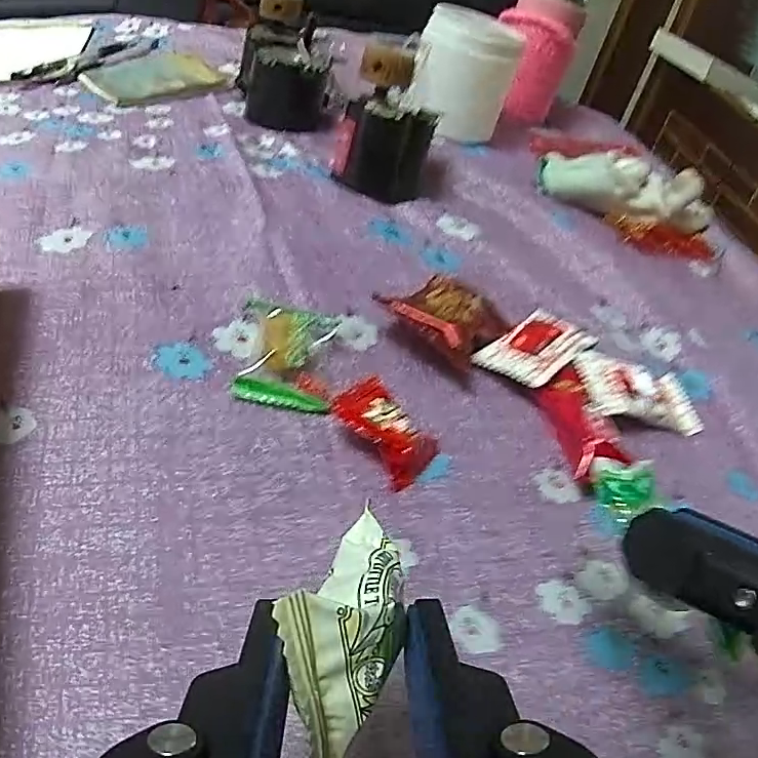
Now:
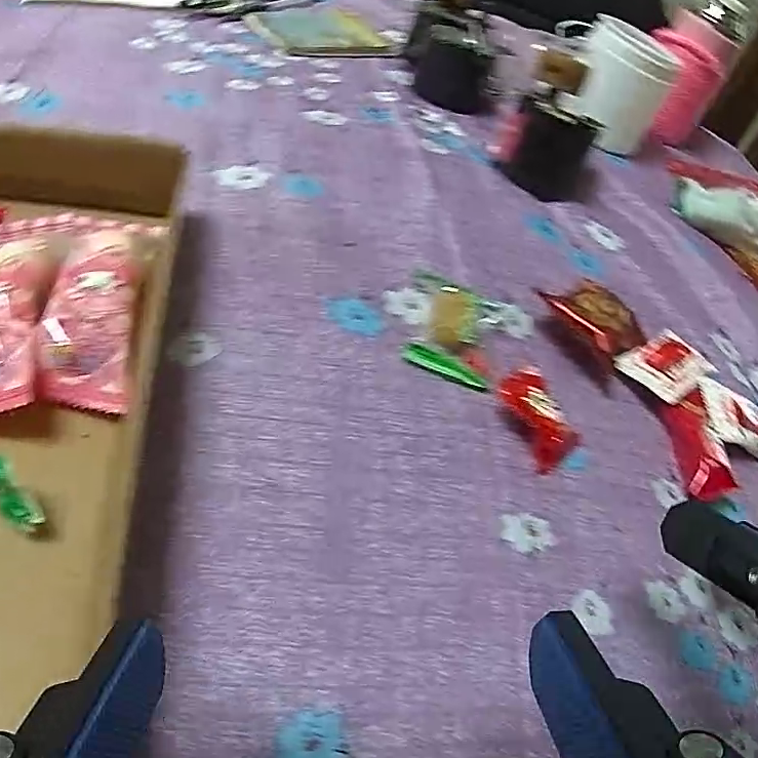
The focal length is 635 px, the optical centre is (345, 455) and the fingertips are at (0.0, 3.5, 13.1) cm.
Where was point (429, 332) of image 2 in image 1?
[258, 363]
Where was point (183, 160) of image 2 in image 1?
out of view
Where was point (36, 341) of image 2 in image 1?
out of view
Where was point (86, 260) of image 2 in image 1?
out of view
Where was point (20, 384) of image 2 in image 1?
out of view
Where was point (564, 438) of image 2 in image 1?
[417, 447]
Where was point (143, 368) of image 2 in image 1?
out of view
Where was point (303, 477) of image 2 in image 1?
[130, 539]
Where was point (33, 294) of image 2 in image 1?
out of view
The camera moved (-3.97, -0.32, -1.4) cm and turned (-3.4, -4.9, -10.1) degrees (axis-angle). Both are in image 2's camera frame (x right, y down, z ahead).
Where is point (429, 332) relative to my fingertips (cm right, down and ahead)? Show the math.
In image 1: (258, 363)
Lens distortion: small
Without the rotation = (258, 363) rotated by (3.4, 4.9, 10.1) degrees = (333, 316)
Disparity in x = 333 − 429 = -96 px
Pixels from centre = 333 − 345 = -12 px
Depth = (focal length × move right − pixels from centre × move ahead) / disparity = (635 × (-3.97) − (-12) × (-1.4)) / (-96) = (-2520.95 − 16.8) / (-96) = -2537.75 / (-96) = 26.4 cm
Right of the camera ≈ 3.6 cm
Down from the camera ≈ -5.3 cm
From the fingertips = (right, down, depth) − fingertips = (3.6, -5.3, 26.4) − (0.0, 3.5, 13.1) = (3.6, -8.8, 13.3) cm
Between the fingers? no
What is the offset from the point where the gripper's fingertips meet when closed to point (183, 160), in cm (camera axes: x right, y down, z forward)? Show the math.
In image 1: out of view, so can't triangulate
Depth ≈ 23.1 cm
Right of the camera ≈ -6.6 cm
Down from the camera ≈ -11.9 cm
From the fingertips = (right, down, depth) − fingertips = (-6.6, -11.9, 23.1) − (0.0, 3.5, 13.1) = (-6.6, -15.4, 10.0) cm
Between the fingers? no
